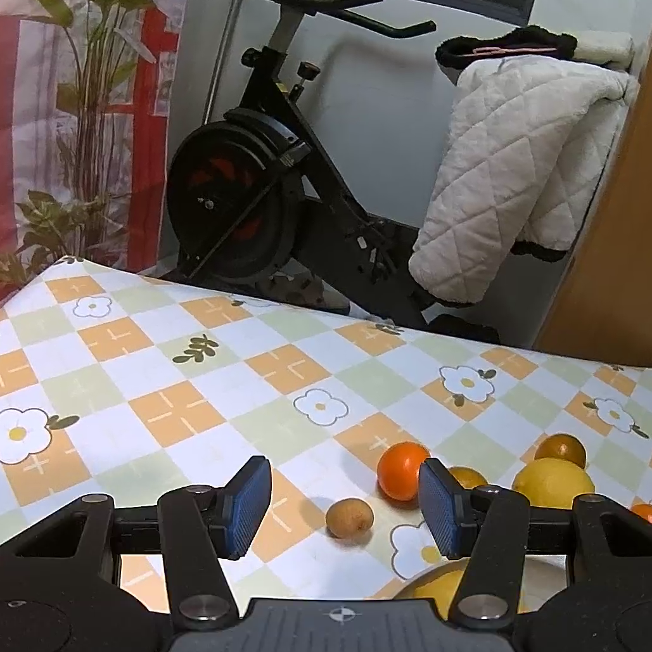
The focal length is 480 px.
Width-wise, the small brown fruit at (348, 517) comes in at 3 cm.
